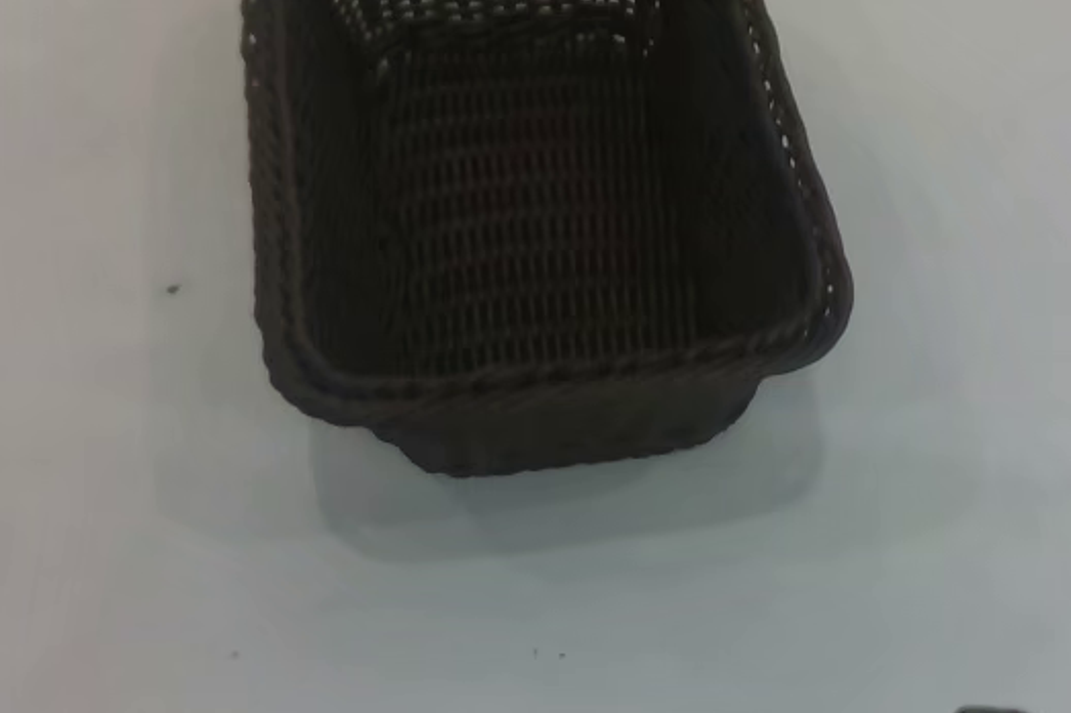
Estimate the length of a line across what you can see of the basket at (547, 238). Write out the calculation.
Real span ≈ 19.2 cm
Opposite edges: (254, 231), (836, 231)
Apparent span = 836 - 254 = 582 px
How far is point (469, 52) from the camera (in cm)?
58.8
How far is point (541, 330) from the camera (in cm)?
51.8
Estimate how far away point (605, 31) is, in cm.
60.3
